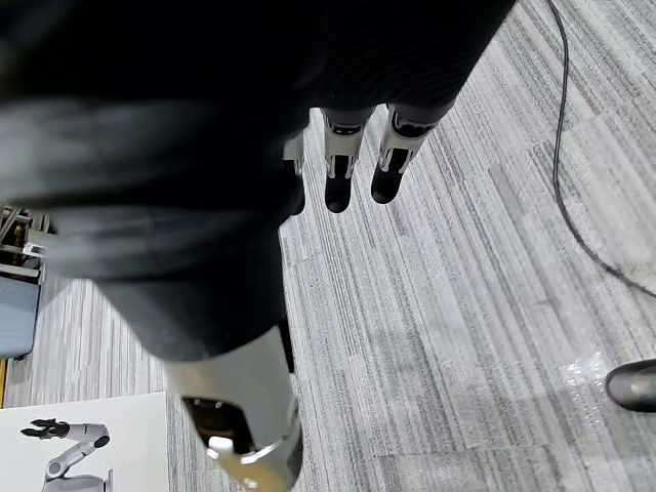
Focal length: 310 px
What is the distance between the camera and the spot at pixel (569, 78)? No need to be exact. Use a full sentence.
The spot at pixel (569, 78) appears at a camera distance of 56 cm.

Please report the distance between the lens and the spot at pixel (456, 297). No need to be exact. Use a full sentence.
The photo places the spot at pixel (456, 297) at a depth of 58 cm.

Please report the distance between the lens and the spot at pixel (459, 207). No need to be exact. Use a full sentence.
The spot at pixel (459, 207) appears at a camera distance of 62 cm.

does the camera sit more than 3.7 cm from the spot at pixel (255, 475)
Yes.

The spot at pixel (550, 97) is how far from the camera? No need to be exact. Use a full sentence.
The spot at pixel (550, 97) sits 57 cm from the camera.

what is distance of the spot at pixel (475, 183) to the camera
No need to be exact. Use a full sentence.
The depth of the spot at pixel (475, 183) is 61 cm.

